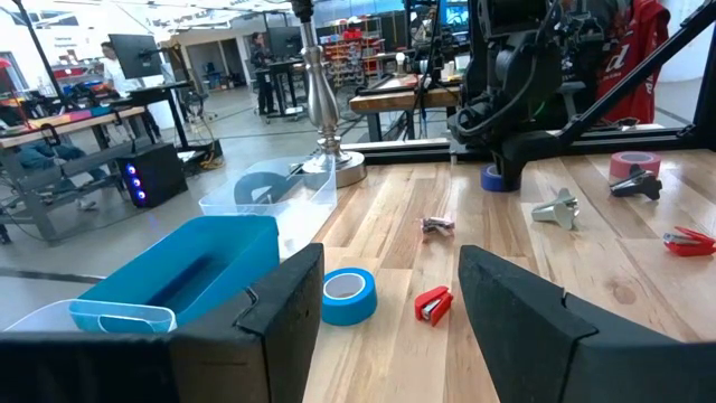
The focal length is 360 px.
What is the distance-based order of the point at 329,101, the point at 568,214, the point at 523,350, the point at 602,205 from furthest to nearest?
the point at 329,101 → the point at 602,205 → the point at 568,214 → the point at 523,350

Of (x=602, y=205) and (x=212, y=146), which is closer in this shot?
(x=602, y=205)

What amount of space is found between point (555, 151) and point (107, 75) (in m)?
4.152

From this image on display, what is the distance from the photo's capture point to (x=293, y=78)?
223.16 inches

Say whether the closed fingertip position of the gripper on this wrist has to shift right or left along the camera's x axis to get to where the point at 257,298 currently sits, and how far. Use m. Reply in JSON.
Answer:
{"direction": "left", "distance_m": 0.030}

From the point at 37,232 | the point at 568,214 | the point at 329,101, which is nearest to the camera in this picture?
the point at 568,214

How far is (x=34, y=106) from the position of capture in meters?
3.015

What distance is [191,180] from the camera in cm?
400.3

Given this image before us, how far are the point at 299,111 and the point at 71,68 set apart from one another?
295.3cm

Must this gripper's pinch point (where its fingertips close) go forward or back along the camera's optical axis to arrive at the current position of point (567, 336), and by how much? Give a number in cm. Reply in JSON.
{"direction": "back", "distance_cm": 5.0}

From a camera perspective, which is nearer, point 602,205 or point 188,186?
point 602,205

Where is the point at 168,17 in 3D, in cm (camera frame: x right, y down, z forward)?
(-232.8, -227.3, 433.8)

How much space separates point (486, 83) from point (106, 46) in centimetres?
397.5

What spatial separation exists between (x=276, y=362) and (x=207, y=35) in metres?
5.539

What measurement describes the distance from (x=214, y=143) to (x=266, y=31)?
1.723 meters

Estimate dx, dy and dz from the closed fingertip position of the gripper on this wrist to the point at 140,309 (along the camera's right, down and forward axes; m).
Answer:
(-0.184, 0.063, 0.174)

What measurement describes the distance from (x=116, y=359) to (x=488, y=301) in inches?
2.96

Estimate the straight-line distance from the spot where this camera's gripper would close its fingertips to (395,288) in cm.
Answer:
29.9

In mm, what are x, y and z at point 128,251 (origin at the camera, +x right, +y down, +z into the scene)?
(-1707, 337, 2635)

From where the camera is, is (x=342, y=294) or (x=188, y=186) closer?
(x=342, y=294)

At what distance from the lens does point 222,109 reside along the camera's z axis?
5.468m

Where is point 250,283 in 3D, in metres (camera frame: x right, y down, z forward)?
(-0.117, 0.083, 0.382)

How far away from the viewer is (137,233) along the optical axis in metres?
2.916

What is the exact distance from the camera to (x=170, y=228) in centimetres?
287.9

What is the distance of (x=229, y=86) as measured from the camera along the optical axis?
17.802 feet

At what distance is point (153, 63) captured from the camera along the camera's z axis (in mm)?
3603

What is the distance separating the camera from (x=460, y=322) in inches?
13.30
